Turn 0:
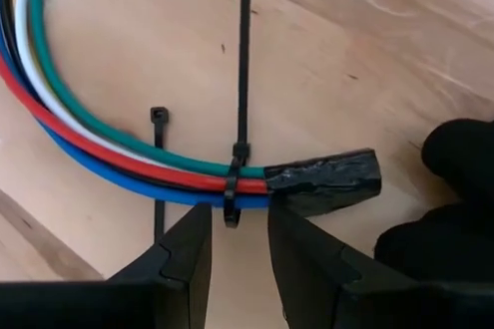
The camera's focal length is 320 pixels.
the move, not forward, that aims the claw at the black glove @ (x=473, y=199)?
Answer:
The move is 6.6cm to the right and 1.3cm up.
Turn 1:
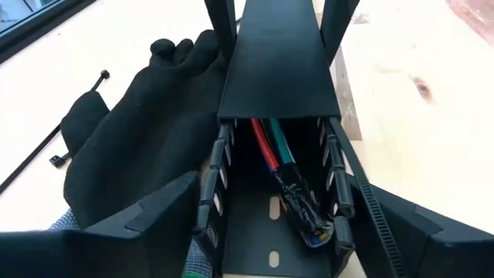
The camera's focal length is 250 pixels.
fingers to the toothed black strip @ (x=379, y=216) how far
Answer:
Close to 4.4cm.
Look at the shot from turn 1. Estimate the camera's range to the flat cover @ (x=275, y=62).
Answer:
Looks like 13.3cm.
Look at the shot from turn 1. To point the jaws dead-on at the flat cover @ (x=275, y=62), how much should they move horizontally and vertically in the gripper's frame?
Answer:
That's 0.4cm to the right and 4.9cm up.
